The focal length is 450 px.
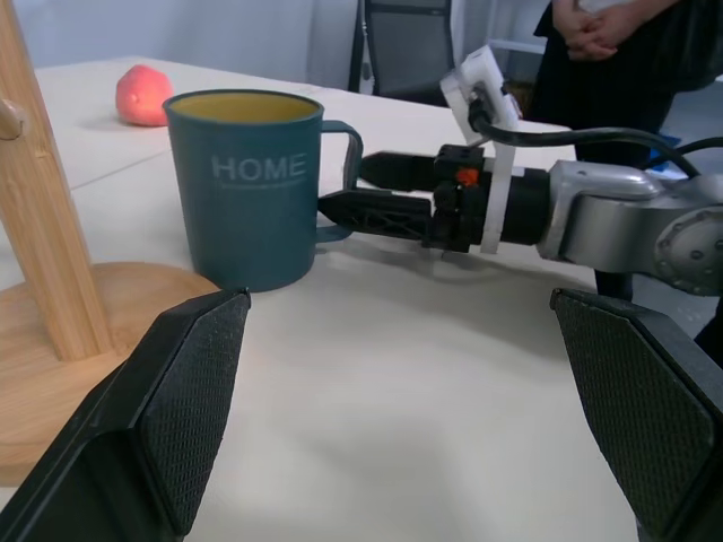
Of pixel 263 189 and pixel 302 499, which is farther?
pixel 263 189

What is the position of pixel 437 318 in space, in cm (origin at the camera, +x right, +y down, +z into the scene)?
(4.3, 2.6, 25.2)

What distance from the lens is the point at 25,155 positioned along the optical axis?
0.474ft

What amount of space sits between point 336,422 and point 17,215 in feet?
0.46

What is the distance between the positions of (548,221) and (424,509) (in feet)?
0.55

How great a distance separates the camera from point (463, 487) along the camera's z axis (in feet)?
0.55

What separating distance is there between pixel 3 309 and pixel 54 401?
0.06 meters

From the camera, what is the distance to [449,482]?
16.8 centimetres

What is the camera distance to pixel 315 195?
252 millimetres

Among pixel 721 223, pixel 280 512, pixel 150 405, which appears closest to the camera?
pixel 150 405

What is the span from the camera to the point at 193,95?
0.765 ft

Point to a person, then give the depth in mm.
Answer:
(617, 40), 885 mm

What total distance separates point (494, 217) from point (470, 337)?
68 mm

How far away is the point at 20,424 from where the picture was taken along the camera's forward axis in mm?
167

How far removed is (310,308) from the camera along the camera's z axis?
0.830ft

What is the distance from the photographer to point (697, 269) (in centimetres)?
22.4

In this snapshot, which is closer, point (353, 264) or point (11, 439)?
point (11, 439)

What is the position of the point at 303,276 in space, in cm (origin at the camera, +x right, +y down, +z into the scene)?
(-3.5, 0.2, 26.8)
